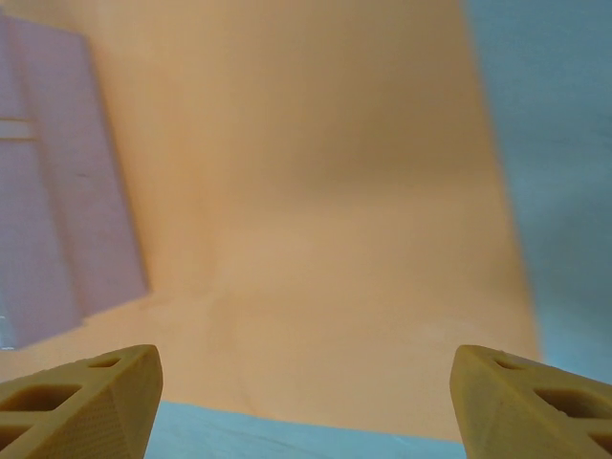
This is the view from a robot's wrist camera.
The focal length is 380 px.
Operator: Give me the range from the camera to the spot at pixel <296, 239>. Give it in cm.
Robot: 14.9
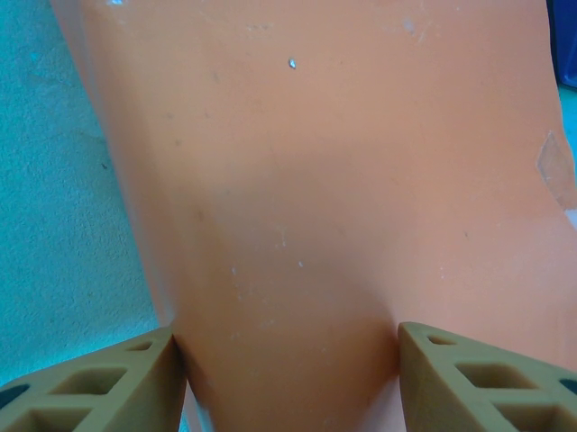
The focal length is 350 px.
Operator: Give me the range from the camera to the spot at pixel <338, 271>. Give it in cm.
Robot: 8.2
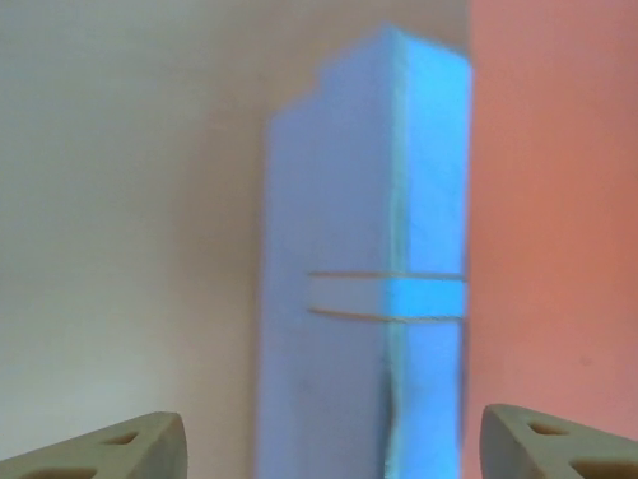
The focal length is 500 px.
Operator: Give me the range from the camera to the spot at pixel <410, 89>. Give it in cm.
Robot: 10.4
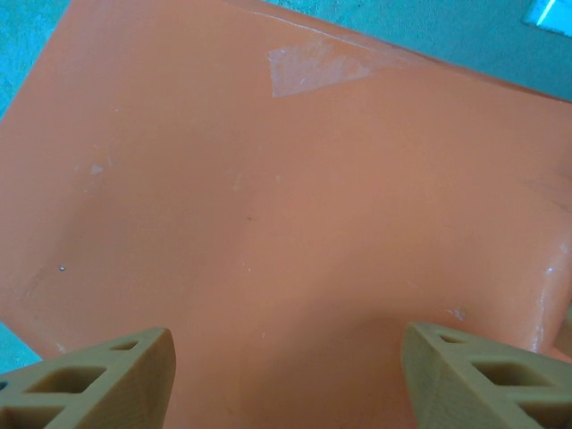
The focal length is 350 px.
Operator: Give me the range from the camera to the spot at pixel <228, 39>. Give it in cm.
Robot: 11.3
